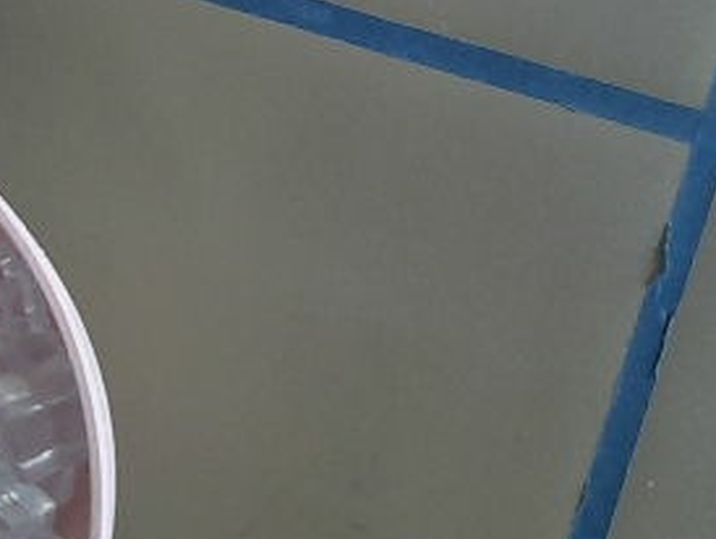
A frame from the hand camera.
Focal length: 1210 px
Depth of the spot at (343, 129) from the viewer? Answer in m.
~0.360m
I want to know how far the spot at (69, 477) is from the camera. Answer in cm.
~29.5cm
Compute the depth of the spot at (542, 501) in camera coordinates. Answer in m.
~0.349m
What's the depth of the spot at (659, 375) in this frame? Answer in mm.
~350mm
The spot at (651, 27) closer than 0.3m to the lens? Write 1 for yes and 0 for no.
0
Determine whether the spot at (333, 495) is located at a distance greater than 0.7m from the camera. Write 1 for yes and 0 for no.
0
